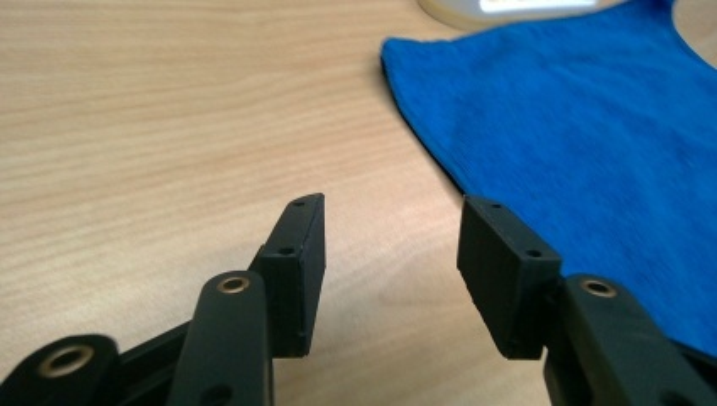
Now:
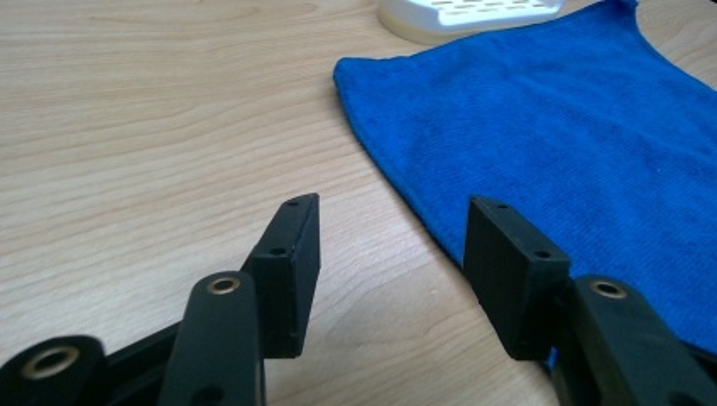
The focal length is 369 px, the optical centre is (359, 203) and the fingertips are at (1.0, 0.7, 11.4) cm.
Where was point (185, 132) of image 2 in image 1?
[239, 100]
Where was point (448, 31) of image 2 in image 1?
[487, 17]
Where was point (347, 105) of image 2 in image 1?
[393, 83]
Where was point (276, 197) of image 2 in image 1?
[329, 165]
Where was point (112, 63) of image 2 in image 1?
[168, 30]
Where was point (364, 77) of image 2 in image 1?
[408, 57]
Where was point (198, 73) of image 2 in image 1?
[249, 45]
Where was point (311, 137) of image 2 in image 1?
[359, 112]
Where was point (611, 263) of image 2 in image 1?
[646, 247]
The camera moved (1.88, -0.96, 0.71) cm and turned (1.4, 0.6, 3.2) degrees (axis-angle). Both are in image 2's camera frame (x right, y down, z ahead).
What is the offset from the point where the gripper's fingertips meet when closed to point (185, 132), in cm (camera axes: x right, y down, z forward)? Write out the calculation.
Same point in image 1: (239, 100)
Lens distortion: small
Without the rotation = (239, 100) rotated by (-1.4, -0.6, -3.2) degrees = (230, 116)
Parallax in x = 230 − 185 = 45 px
Pixels from centre = 230 − 359 = -129 px
Depth = (focal length × move right − pixels from centre × move ahead) / parallax = (369 × 1.88 − (-129) × 0.71) / 45 = (693.72 − (-91.59)) / 45 = 785.31 / 45 = 17.5 cm
Right of the camera = (x − centre x) × depth / focal length = (185 − 359) × 17.5 / 369 = -8.3 cm
Down from the camera = (y − centre y) × depth / focal length = (132 − 203) × 17.5 / 369 = -3.4 cm
From the fingertips = (right, down, depth) − fingertips = (-8.3, -3.4, 17.5) − (1.0, 0.7, 11.4) = (-9.3, -4.1, 6.1) cm
Would the fingertips close on that exact spot? no
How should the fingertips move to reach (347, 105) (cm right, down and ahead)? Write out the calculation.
Same point in image 1: (393, 83)
Lens distortion: small
Without the rotation = (393, 83) rotated by (-1.4, -0.6, -3.2) degrees = (382, 91)
Parallax in x = 382 − 347 = 35 px
Pixels from centre = 382 − 359 = 23 px
Depth = (focal length × move right − pixels from centre × move ahead) / parallax = (369 × 1.88 − 23 × 0.71) / 35 = (693.72 − 16.33) / 35 = 677.39 / 35 = 19.4 cm
Right of the camera = (x − centre x) × depth / focal length = (347 − 359) × 19.4 / 369 = -0.6 cm
Down from the camera = (y − centre y) × depth / focal length = (105 − 203) × 19.4 / 369 = -5.2 cm
From the fingertips = (right, down, depth) − fingertips = (-0.6, -5.2, 19.4) − (1.0, 0.7, 11.4) = (-1.6, -5.9, 8.0) cm
Would the fingertips close on that exact spot? no
